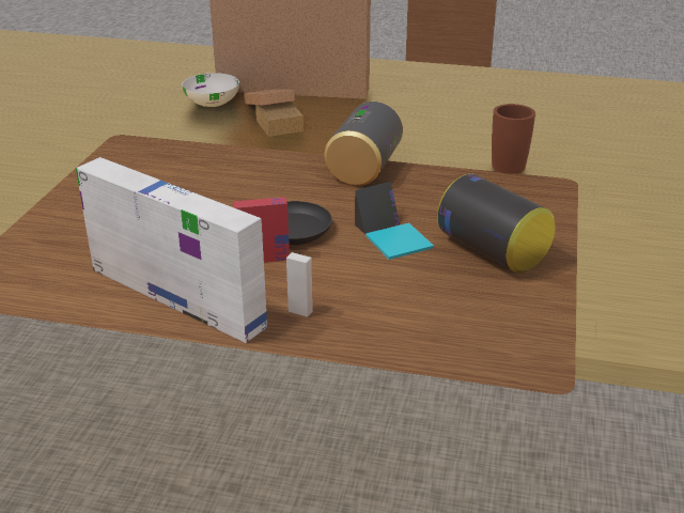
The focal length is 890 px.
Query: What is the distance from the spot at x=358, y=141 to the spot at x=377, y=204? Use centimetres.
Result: 10.1
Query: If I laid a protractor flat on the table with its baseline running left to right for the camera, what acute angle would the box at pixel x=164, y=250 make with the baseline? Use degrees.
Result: 36
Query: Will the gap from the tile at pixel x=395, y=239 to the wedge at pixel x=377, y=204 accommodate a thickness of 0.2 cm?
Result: yes
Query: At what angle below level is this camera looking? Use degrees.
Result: 32
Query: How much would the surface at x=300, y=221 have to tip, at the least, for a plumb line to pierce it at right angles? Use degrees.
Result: 0
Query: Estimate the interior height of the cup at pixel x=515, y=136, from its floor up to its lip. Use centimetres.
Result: 7.4
